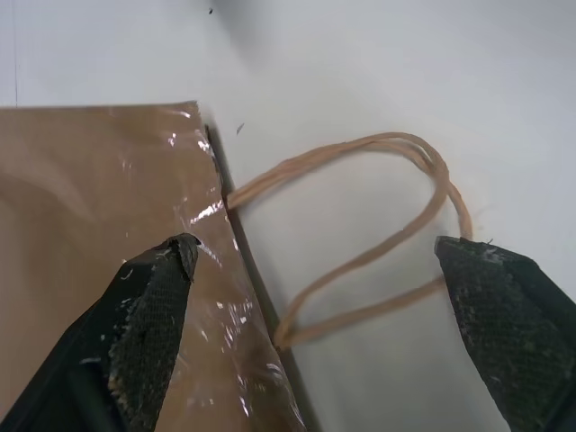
depth reading for the point at column 301, row 292 (cm):
15
distance camera to the point at column 232, row 27 (cm):
22
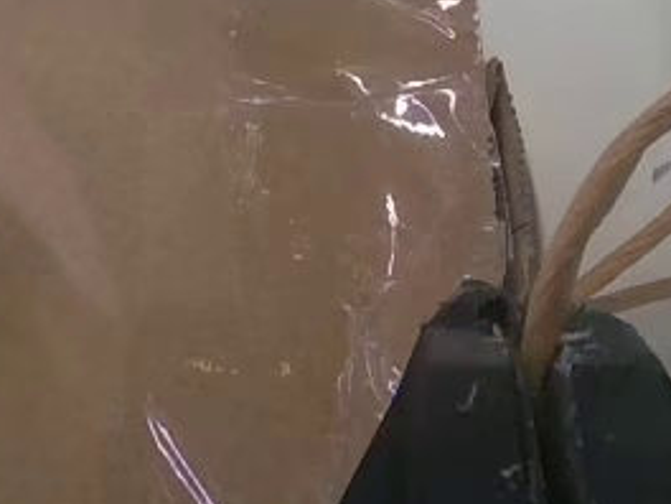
depth reading for the point at column 191, row 294 (cm):
13
distance camera to the point at column 247, row 423 (cm):
12
